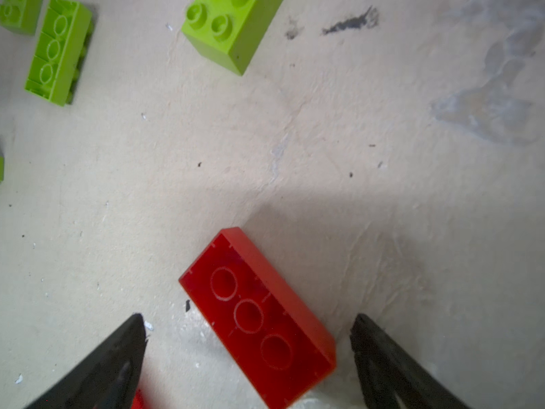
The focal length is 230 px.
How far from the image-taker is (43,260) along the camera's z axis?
0.15m

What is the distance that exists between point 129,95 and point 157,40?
0.04 m

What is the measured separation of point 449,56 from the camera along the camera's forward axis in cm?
10.1

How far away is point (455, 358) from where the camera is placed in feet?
0.32

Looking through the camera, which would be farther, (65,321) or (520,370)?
(65,321)

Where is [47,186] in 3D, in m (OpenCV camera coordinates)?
(-0.168, -0.013, 0.154)

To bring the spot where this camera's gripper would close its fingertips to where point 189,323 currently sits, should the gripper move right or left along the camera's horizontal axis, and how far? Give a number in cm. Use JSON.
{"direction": "left", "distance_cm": 3.5}

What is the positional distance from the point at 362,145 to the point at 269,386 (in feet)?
0.33

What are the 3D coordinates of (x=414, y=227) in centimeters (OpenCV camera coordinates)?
(5.8, 0.9, 10.2)

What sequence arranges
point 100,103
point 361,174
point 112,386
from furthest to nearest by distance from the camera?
point 100,103
point 361,174
point 112,386

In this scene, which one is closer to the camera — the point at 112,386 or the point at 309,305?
the point at 112,386

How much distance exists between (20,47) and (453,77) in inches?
11.76

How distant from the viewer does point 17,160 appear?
0.537 feet

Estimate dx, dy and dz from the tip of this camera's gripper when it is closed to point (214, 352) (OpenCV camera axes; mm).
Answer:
(-20, 24, 25)

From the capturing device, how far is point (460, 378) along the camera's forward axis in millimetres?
97

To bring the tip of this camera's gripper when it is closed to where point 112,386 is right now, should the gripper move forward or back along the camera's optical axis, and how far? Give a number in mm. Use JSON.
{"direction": "back", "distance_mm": 20}

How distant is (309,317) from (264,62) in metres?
0.12

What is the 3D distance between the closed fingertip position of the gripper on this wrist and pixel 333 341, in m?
0.04

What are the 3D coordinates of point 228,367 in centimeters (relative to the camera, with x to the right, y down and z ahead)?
(-2.3, 7.9, 11.8)

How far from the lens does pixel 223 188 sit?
0.12 metres

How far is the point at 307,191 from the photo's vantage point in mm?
112

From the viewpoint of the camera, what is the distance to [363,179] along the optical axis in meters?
0.11

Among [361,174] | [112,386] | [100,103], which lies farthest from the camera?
[100,103]

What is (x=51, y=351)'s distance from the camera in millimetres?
147

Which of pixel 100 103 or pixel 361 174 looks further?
pixel 100 103

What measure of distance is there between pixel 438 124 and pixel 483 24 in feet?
0.13

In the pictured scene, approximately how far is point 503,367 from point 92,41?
27.3 centimetres
